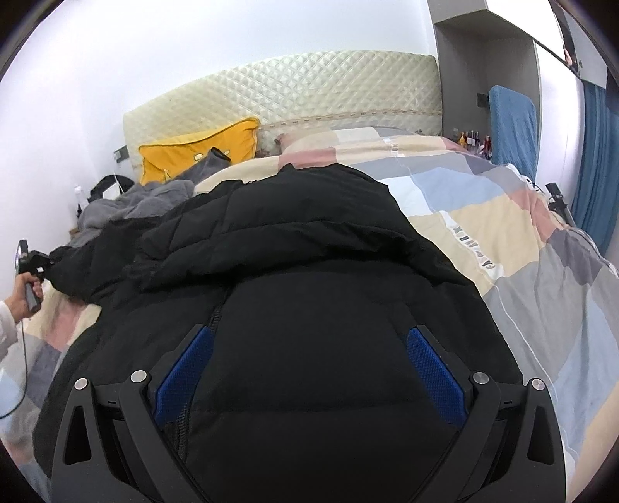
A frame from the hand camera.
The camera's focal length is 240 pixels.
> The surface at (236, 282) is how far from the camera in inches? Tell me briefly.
Close to 10.2 in.
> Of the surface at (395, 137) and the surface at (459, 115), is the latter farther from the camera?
Yes
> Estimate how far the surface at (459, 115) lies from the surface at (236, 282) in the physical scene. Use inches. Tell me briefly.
About 57.3 in apart.
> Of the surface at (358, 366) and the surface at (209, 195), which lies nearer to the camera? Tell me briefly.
The surface at (358, 366), it seems.
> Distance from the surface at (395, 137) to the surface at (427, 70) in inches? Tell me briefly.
Roughly 23.7 in in a straight line.
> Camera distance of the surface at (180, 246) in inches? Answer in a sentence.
I'd estimate 11.9 in.
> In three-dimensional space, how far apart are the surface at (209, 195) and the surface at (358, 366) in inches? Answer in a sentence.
It comes to 18.0 in.
